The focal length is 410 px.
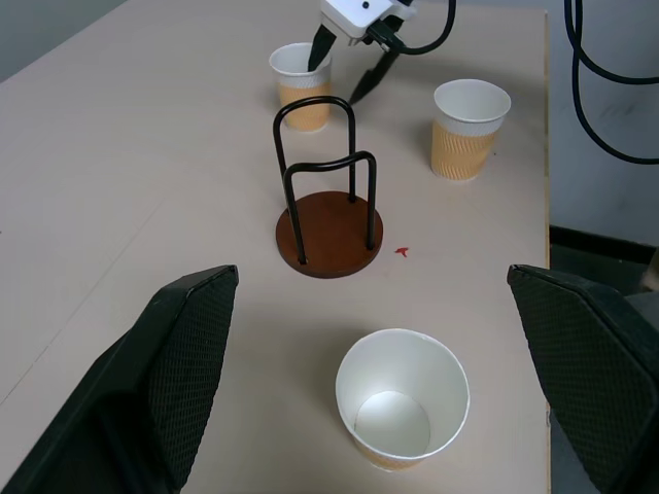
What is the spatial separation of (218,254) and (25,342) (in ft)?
0.589

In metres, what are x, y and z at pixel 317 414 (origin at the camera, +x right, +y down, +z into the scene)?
(-0.009, 0.122, 0.298)

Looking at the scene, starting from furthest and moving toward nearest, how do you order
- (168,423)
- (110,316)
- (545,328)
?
1. (110,316)
2. (545,328)
3. (168,423)

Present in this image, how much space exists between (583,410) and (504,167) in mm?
411

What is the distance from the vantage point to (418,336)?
0.778 ft

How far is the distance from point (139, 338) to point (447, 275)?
1.073 feet

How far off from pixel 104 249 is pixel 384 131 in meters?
0.332

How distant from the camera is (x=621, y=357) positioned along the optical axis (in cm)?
6.4

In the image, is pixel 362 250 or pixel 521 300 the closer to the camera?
pixel 521 300

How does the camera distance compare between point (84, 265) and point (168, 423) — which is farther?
point (84, 265)

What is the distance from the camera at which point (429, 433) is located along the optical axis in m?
0.275

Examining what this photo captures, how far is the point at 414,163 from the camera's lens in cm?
44.9

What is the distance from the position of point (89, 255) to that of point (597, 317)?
433mm

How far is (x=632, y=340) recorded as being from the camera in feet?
0.208

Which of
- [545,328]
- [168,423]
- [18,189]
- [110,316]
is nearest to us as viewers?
[168,423]

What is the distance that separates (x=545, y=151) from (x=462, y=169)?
0.118m

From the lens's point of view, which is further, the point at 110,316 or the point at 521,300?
the point at 110,316

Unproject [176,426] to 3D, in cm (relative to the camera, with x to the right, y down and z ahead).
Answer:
(-2.6, 3.0, 6.8)

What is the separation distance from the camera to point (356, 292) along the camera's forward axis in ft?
1.173

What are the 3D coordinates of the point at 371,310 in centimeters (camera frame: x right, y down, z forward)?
(3.5, 5.2, 34.7)

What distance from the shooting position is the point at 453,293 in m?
0.352

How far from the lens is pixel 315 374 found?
0.315 meters

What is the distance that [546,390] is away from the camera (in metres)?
0.087
